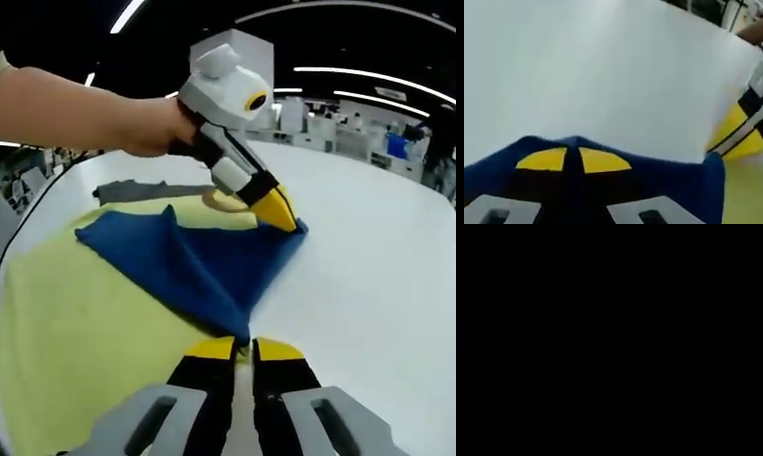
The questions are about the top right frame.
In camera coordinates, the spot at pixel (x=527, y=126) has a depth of 14.9 cm.
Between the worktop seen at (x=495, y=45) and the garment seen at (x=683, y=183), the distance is 21.8 cm.
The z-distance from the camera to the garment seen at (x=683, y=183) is 15.7 cm.
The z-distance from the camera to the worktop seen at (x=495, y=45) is 18.1 cm.
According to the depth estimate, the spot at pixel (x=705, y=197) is 15.1 cm from the camera.
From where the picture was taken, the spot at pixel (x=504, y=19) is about 20.6 cm away.
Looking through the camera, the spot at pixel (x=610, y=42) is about 23.5 cm away.
